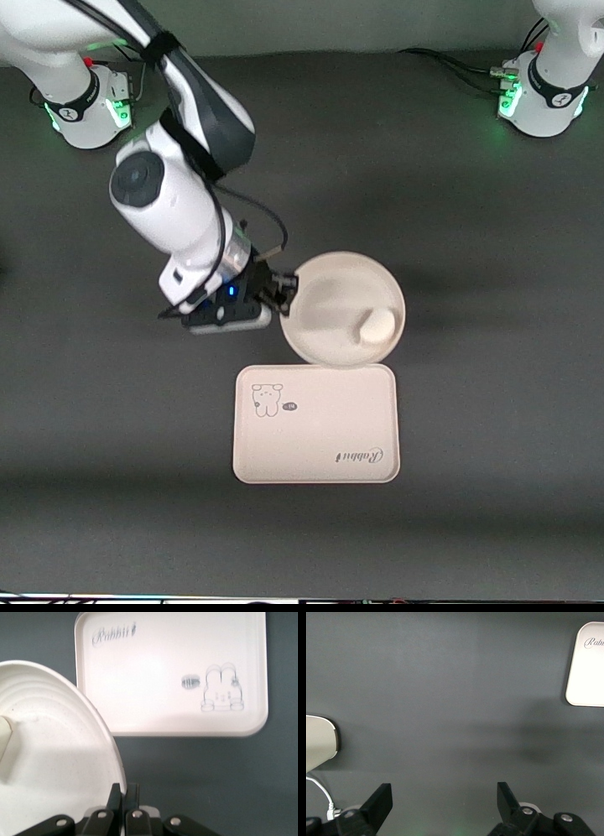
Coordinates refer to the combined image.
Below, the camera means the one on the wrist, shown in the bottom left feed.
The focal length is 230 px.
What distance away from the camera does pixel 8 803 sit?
0.21 metres

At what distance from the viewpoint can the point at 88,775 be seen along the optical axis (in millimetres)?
183

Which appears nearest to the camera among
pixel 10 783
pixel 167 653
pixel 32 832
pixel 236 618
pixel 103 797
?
pixel 32 832

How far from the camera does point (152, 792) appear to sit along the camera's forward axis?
385mm

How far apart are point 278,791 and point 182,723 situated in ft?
0.53

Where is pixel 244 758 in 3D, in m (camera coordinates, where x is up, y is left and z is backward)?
(-0.048, -0.135, -0.338)

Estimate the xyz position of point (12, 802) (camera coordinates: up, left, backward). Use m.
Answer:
(-0.071, 0.124, -0.205)

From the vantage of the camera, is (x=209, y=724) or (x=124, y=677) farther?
(x=124, y=677)

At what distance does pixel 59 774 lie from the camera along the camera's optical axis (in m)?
0.19

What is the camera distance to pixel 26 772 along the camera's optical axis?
7.88 inches

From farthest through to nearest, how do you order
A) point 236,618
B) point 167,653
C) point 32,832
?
1. point 167,653
2. point 236,618
3. point 32,832

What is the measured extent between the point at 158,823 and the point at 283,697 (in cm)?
27.8

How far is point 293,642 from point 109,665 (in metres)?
0.27

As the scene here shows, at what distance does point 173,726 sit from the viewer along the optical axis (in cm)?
36.5

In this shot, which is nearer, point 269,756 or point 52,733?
point 52,733

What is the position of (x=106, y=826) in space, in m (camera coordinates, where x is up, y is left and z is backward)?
(-0.049, 0.021, -0.112)

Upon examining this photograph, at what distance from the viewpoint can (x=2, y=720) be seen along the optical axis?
7.56 inches

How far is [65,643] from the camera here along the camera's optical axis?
419 millimetres

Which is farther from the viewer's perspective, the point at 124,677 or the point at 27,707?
the point at 124,677

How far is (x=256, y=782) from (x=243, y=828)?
7.2cm

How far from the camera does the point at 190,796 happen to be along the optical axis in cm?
36.6

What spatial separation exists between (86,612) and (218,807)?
1.272ft

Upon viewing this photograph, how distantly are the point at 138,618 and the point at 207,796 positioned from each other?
0.30 meters
